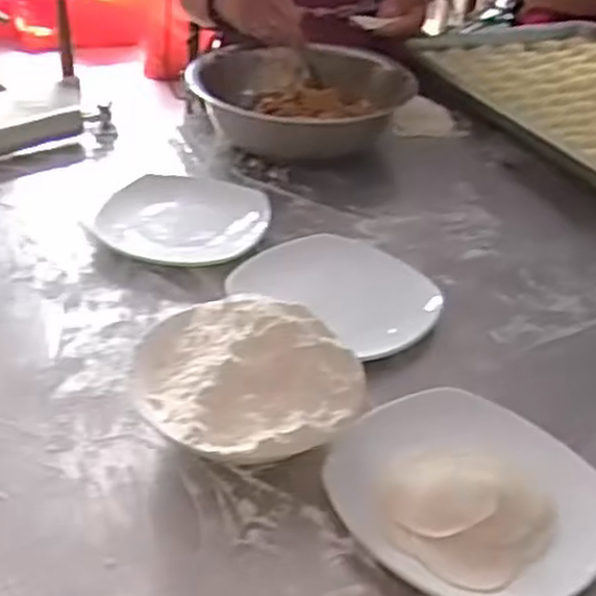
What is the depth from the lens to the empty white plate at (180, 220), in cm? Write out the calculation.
Edge pixels: (97, 212), (267, 230)
Actual span parallel to the image plane ≈ 18.5 cm
Span in pixels = √((267 − 97)² + (230 − 212)²) = 171 px
Focal length ≈ 800 px
Distance from the camera = focal length × actual span / span in pixels = 800 × 18.5 / 171 = 86.5 cm
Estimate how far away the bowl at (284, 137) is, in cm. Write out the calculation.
Edge pixels: (189, 89), (418, 82)
Actual span parallel to the image plane ≈ 30.5 cm
Span in pixels = √((418 − 189)² + (89 − 82)²) = 229 px
Distance from the camera = focal length × actual span / span in pixels = 800 × 30.5 / 229 = 106.6 cm
